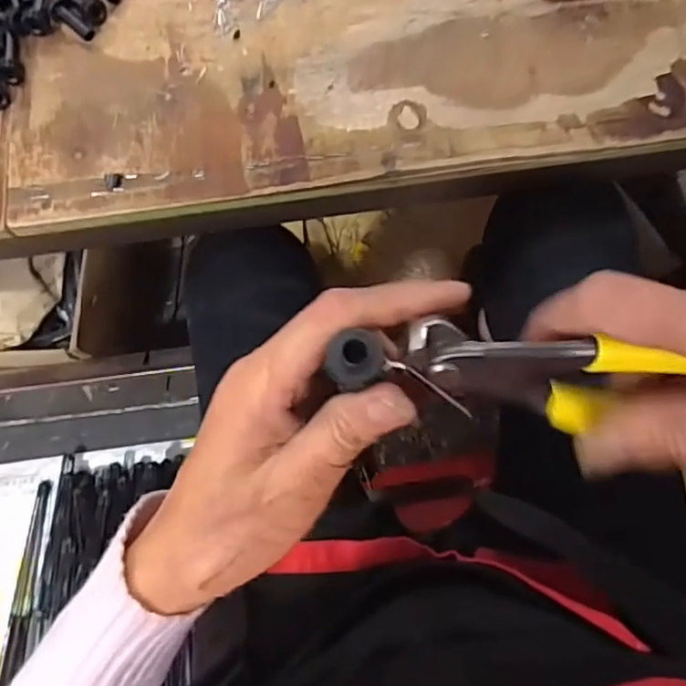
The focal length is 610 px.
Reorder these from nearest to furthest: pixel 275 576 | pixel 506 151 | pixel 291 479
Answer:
pixel 291 479 → pixel 506 151 → pixel 275 576

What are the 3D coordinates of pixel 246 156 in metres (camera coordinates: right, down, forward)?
(-0.065, -0.127, 0.400)

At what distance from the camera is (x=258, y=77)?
16.26 inches

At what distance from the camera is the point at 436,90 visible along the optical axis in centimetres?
40.8

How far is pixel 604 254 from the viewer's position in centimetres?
42.9

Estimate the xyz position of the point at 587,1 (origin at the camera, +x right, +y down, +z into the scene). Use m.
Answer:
(0.173, -0.242, 0.416)

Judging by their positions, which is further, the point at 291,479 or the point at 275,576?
the point at 275,576

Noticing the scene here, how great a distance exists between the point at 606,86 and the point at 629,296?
0.279m

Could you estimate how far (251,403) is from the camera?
0.213 meters

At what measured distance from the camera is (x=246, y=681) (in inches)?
16.53

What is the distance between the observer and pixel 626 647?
387 millimetres

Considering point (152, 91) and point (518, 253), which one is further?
point (518, 253)

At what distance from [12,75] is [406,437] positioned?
82.9 cm

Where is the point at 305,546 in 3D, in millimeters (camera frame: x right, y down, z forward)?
(-27, 144, 443)

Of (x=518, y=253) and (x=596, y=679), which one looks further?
(x=518, y=253)

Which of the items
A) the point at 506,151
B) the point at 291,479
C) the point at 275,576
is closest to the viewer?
the point at 291,479

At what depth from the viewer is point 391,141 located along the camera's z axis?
0.398 meters

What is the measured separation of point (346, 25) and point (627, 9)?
0.196 m

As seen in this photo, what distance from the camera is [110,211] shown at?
394 millimetres

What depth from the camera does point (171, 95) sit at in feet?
1.348

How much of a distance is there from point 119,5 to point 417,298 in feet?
1.233

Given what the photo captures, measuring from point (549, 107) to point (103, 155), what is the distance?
11.98 inches

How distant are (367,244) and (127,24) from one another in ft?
2.434
